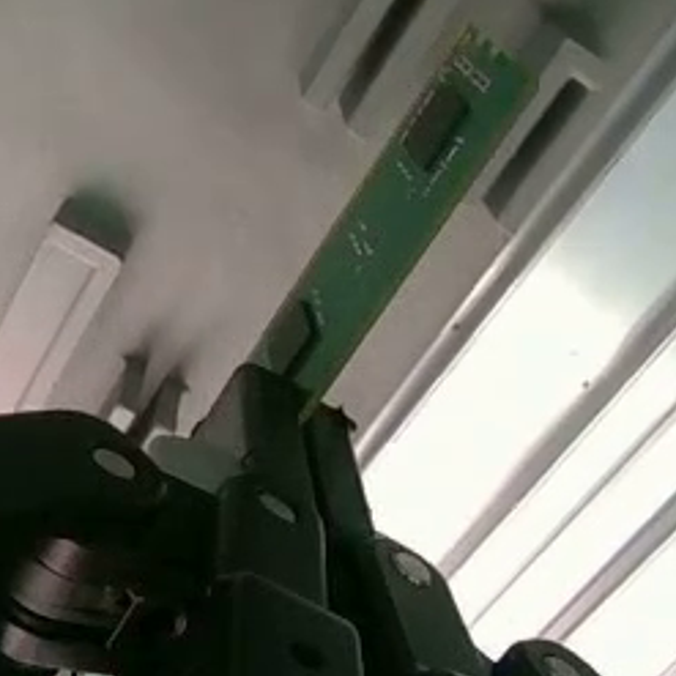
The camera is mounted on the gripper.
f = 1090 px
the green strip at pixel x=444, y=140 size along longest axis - 5.6 cm
